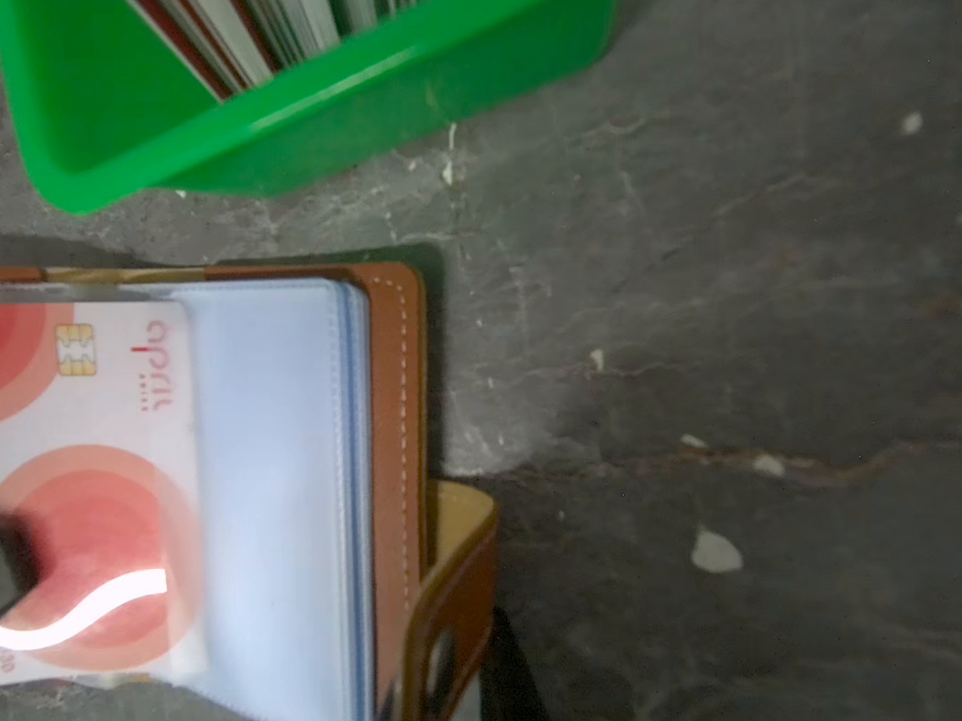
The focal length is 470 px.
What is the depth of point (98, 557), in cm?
11.2
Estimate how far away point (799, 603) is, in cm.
7.8
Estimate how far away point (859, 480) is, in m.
0.07
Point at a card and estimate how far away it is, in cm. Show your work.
Location: (72, 376)
Edge pixels: (68, 303), (88, 673)
Apparent span = √((88 − 68)² + (673 − 303)²) = 371 px
Real span ≈ 8.8 cm
Depth = focal length × real span / apparent span = 470 × 8.8 / 371 = 11.1 cm
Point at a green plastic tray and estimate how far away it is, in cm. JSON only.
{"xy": [119, 124], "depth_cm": 7.6}
